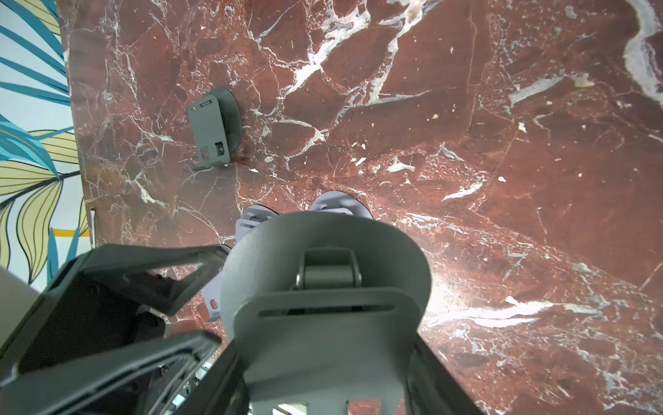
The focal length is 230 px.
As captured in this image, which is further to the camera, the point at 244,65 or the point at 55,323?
the point at 244,65

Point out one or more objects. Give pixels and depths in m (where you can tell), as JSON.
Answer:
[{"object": "lone stand", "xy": [211, 129], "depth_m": 0.299}, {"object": "phone stand", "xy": [323, 287]}]

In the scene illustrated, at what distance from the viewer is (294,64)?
0.859 ft

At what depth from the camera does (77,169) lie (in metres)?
0.549

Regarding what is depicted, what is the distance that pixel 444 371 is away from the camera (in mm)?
70

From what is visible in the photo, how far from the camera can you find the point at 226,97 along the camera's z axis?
0.303m

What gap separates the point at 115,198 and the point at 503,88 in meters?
0.616

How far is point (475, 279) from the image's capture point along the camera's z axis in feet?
0.711

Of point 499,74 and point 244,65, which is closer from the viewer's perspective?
point 499,74

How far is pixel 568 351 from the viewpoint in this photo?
0.196m

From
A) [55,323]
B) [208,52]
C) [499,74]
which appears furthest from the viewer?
[208,52]

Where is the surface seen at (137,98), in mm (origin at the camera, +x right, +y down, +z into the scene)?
(-310, -163, 383)

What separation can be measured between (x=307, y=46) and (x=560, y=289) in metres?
0.316

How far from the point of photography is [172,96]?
349 mm

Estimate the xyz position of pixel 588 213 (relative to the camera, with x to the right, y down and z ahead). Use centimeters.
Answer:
(20.3, 0.6, 17.9)

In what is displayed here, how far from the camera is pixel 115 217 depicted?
460 millimetres

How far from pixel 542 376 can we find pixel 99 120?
28.43 inches

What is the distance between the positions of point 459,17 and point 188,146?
0.360 meters
